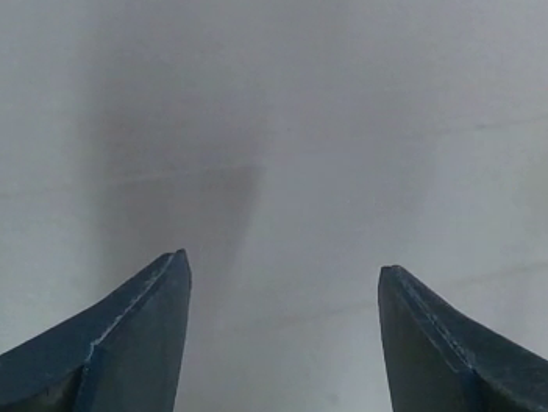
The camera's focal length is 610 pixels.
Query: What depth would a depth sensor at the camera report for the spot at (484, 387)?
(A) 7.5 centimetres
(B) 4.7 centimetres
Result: A
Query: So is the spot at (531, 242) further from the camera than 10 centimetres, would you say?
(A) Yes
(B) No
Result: A
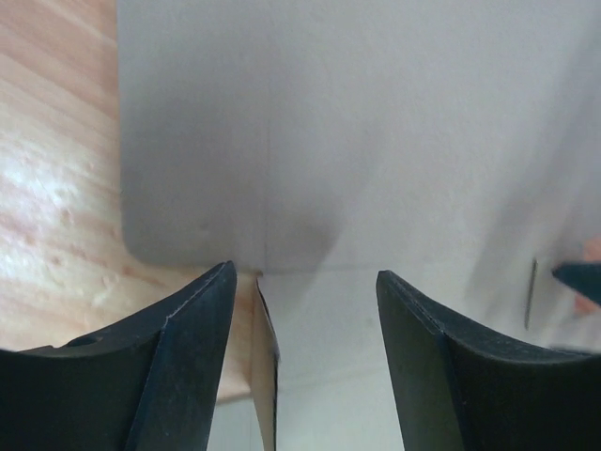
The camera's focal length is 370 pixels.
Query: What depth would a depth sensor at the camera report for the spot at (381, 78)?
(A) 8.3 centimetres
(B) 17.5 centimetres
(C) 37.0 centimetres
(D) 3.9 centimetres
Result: B
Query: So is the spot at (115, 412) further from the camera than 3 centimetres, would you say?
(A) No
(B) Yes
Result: B
